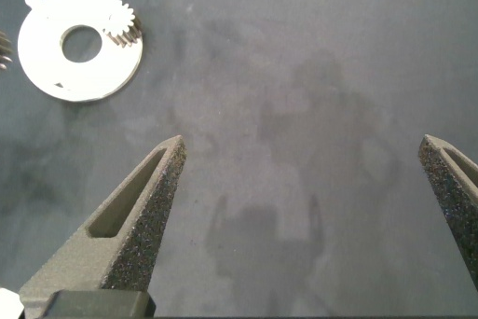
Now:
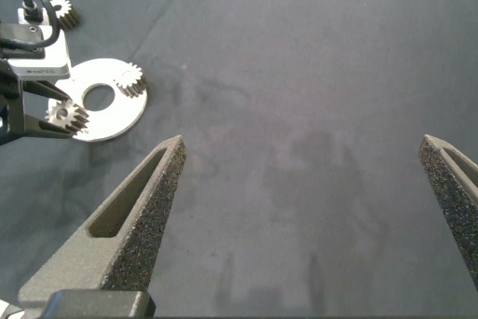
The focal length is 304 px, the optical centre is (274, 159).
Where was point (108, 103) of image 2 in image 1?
[94, 51]
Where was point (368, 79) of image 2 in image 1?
[418, 43]
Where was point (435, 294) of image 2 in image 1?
[458, 303]
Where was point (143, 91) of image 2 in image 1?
[138, 40]
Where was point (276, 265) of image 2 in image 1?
[289, 262]
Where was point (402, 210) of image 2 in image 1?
[437, 209]
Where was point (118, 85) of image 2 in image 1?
[105, 31]
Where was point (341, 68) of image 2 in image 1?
[386, 25]
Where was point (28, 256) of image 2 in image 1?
[10, 234]
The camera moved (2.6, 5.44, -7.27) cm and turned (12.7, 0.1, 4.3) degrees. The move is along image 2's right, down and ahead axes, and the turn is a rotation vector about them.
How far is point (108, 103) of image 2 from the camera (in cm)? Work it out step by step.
In image 1: (94, 51)
Lens distortion: small
Corrected for the turn = (94, 51) rotated by (-12.7, -0.1, -4.3) degrees = (97, 135)
Shift in y = 135 - 103 = 32 px
Pixels from centre = 135 - 159 = -24 px
Depth = (focal length * move down - pixels from centre * move ahead) / shift = (304 * 5.44 - (-24) * (-7.27)) / 32 = (1653.76 - 174.48) / 32 = 1479.28 / 32 = 46.2 cm
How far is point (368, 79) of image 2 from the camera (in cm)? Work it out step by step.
In image 1: (418, 43)
Lens distortion: small
Corrected for the turn = (418, 43) rotated by (-12.7, -0.1, -4.3) degrees = (403, 106)
Shift in x = 403 - 368 = 35 px
Pixels from centre = 403 - 274 = 129 px
Depth = (focal length * move right - pixels from centre * move ahead) / shift = (304 * 2.6 - 129 * (-7.27)) / 35 = (790.4 - (-937.83)) / 35 = 1728.23 / 35 = 49.4 cm
